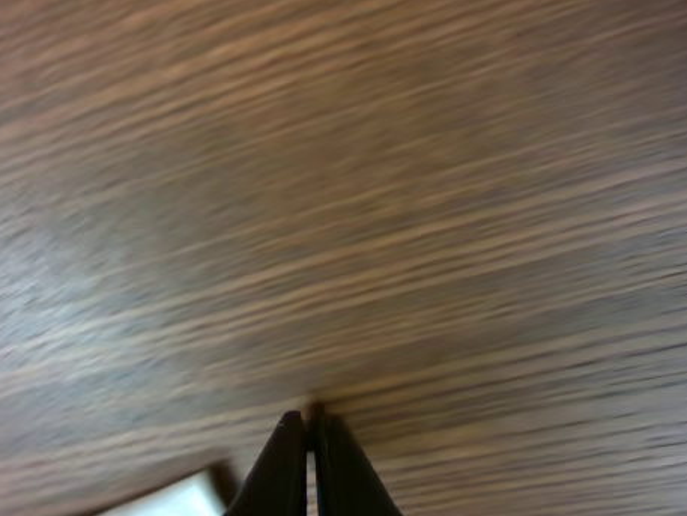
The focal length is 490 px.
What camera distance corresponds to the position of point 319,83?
0.093m

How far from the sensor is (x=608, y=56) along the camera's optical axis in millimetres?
89

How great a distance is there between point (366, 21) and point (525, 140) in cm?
3.7

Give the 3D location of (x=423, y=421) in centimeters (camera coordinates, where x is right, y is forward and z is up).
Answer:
(1.6, 9.9, -3.3)

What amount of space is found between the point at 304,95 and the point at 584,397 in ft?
0.261

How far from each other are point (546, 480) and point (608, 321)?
34mm

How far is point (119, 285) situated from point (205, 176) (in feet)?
0.096

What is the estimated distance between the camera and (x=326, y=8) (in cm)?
9.1

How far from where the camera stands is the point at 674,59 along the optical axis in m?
0.089

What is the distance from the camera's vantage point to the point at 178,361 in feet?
0.330

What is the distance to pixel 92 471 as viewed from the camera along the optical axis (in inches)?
4.11

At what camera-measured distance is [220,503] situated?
103 mm

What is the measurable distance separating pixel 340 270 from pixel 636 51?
0.066 metres

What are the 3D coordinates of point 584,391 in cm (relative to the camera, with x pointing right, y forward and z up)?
(4.6, 9.6, -2.6)

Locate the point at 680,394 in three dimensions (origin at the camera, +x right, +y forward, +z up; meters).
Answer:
(0.064, 0.095, -0.026)

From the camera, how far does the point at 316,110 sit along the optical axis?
0.093 meters

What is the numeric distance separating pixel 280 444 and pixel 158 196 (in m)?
0.054

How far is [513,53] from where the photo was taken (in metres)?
0.090
